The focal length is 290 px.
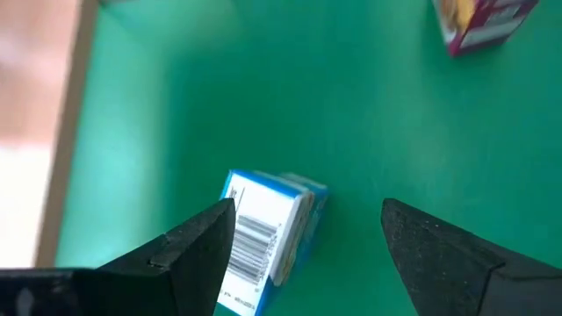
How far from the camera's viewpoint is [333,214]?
0.25 meters

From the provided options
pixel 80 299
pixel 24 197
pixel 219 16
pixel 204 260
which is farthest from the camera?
pixel 219 16

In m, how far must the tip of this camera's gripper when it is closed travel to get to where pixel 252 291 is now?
0.06

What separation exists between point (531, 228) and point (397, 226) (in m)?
0.18

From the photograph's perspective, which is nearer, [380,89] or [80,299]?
[80,299]

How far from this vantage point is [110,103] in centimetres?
36.1

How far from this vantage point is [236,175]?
0.15m

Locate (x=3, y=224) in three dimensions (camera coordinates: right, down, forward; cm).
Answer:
(-16.9, 3.8, 17.0)

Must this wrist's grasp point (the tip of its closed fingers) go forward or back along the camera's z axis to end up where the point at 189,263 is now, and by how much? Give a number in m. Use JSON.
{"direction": "back", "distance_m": 0.042}

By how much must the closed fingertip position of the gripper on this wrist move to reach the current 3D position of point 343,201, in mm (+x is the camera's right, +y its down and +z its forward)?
(43, 17, 141)

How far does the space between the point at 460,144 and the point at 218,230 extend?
219 mm

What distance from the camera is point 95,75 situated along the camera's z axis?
0.38m

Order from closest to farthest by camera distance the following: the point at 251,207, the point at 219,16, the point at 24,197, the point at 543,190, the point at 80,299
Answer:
1. the point at 80,299
2. the point at 251,207
3. the point at 24,197
4. the point at 543,190
5. the point at 219,16

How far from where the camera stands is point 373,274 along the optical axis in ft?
0.77

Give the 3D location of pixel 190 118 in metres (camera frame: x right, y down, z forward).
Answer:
(-0.104, -0.047, 0.317)

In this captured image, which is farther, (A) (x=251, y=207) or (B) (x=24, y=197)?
(B) (x=24, y=197)

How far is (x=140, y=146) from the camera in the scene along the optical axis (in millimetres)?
334

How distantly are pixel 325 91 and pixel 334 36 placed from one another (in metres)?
0.06

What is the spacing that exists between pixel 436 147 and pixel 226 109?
20.5 centimetres

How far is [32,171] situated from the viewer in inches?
6.68

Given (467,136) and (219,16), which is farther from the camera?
(219,16)

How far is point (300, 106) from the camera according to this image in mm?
277

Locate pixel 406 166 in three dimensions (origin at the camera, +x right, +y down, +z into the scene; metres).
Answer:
(0.103, 0.005, 0.238)

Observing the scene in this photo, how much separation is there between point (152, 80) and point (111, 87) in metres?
0.07

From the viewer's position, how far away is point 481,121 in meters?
0.23

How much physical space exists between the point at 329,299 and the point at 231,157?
162 mm

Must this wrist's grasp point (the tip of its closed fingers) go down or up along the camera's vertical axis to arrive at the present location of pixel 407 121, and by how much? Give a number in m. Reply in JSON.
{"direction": "up", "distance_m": 0.053}
